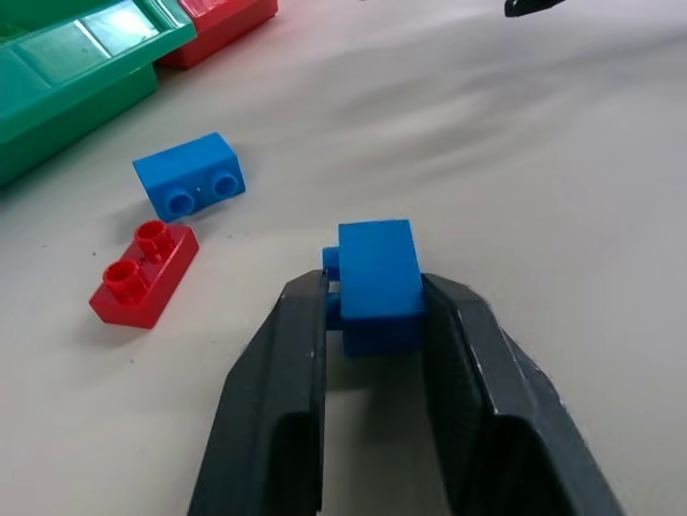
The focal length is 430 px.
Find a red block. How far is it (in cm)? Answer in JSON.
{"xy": [140, 284], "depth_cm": 11.5}
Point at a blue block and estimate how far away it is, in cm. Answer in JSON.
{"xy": [196, 174], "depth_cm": 14.3}
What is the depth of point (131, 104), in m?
0.215
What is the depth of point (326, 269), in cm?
10.7
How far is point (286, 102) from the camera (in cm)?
20.5
